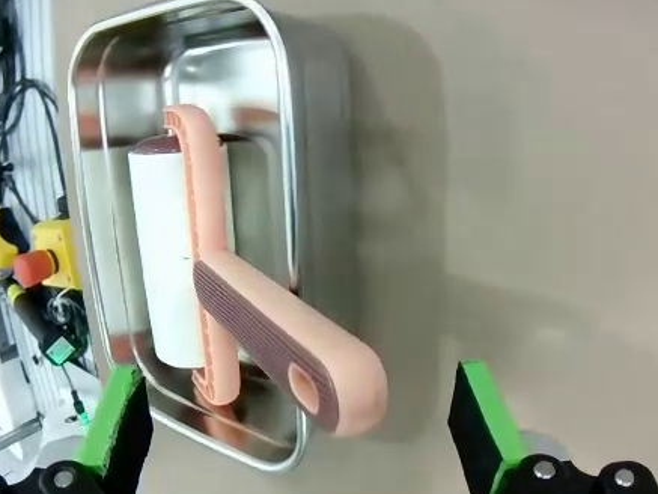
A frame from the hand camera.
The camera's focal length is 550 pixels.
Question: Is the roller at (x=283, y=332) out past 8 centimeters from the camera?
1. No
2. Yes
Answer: 2

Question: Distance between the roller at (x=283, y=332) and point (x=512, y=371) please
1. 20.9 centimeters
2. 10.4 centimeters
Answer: 2

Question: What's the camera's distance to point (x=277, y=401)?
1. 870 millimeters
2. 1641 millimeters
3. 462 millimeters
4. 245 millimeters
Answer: 4

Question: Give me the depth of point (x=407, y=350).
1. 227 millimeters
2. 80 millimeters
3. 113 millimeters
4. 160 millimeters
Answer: 1

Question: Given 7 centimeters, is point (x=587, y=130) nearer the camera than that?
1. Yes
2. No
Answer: 2

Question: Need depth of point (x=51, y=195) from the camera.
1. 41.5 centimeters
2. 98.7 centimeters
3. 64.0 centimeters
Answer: 3

